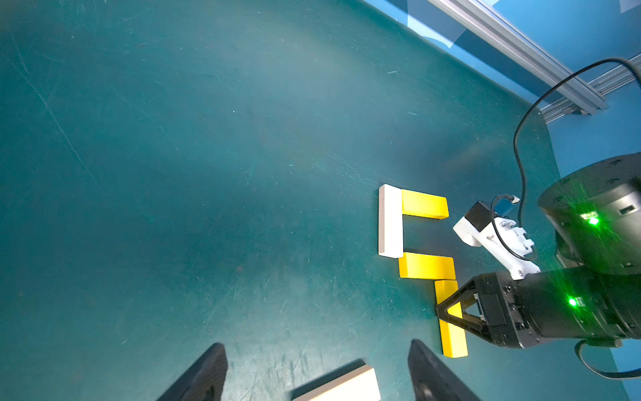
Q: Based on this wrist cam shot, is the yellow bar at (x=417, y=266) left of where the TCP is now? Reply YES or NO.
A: NO
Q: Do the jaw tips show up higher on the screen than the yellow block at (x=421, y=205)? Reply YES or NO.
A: NO.
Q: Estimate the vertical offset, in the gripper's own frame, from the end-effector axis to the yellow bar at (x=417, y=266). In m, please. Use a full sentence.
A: The TCP, moving up or down in the tool frame to center on the yellow bar at (x=417, y=266), needs to go 0.101 metres down.
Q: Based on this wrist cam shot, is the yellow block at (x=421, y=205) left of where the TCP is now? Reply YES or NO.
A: NO
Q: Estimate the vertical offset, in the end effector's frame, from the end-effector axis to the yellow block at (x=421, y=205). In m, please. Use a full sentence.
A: The gripper's vertical error to the yellow block at (x=421, y=205), expressed in its own frame, is 0.047 metres down.
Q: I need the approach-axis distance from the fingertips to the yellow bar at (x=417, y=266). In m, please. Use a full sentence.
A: Along the tool axis, the yellow bar at (x=417, y=266) sits beyond the tool tip by 0.157 metres.
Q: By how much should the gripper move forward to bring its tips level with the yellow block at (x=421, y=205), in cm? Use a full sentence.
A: Only counting the approach direction, the yellow block at (x=421, y=205) is forward of the fingertip plane by 21.1 centimetres.
